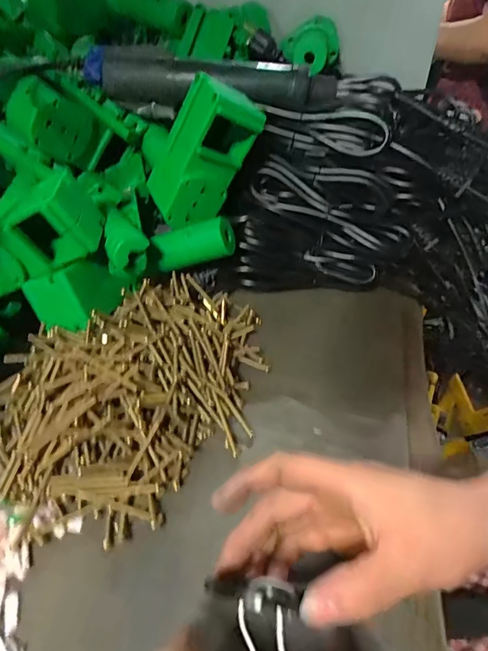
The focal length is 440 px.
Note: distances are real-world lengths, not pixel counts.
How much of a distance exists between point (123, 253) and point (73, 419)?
0.127 m

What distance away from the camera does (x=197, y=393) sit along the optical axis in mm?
327

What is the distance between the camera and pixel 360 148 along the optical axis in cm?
37.9

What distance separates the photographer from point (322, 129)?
384mm

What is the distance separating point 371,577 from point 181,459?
0.150 metres

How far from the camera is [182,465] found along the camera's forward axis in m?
0.305

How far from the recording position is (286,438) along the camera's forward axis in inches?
12.80

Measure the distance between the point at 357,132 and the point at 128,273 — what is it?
9.13 inches

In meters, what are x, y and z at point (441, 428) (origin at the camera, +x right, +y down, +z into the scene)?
(0.475, 0.246, 1.057)

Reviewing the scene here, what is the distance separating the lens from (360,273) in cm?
41.4

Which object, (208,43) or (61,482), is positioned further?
(208,43)

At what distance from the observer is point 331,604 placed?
0.622 feet

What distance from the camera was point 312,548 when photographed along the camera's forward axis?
10.07 inches

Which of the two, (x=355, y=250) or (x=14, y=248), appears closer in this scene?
(x=14, y=248)

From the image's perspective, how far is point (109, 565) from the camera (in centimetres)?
26.5

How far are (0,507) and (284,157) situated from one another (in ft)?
1.164

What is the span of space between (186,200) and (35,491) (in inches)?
9.68

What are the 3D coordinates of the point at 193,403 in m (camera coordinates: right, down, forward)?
(-0.038, 0.058, 0.327)

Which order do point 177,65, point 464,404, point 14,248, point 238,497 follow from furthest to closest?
point 464,404
point 177,65
point 14,248
point 238,497

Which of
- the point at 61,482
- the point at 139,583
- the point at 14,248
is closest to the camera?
the point at 139,583

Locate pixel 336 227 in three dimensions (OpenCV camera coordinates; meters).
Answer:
(0.085, -0.089, 0.397)

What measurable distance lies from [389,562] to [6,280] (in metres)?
0.324

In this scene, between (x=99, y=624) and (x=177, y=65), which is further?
(x=177, y=65)
